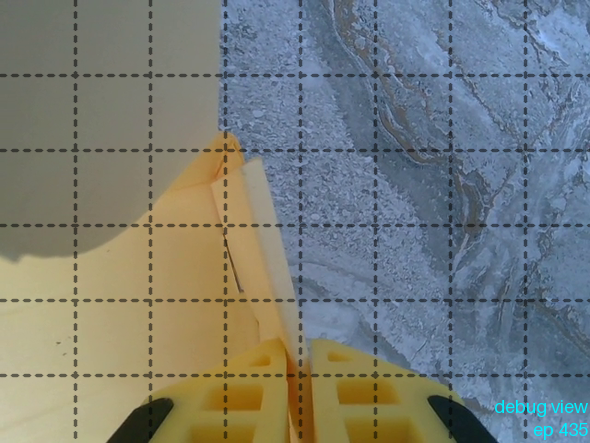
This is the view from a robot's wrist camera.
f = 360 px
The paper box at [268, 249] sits 74 mm from the camera.
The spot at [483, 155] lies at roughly 168 mm from the camera.
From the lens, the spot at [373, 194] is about 144 mm away.
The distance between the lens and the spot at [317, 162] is 135 mm.
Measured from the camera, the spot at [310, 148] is 135 mm away.
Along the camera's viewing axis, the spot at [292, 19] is 135 mm out.
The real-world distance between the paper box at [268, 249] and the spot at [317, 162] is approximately 69 mm.
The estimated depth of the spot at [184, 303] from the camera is 107 mm.
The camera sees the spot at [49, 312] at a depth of 95 mm.
